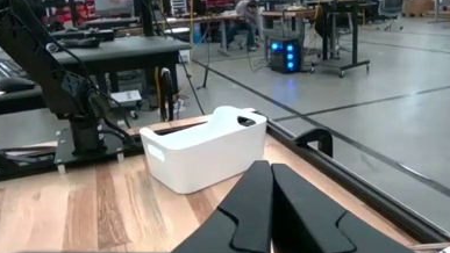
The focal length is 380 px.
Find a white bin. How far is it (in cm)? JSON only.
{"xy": [195, 157], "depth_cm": 57.2}
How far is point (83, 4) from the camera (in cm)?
538.3
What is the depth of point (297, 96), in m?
4.151
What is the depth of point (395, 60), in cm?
544.5
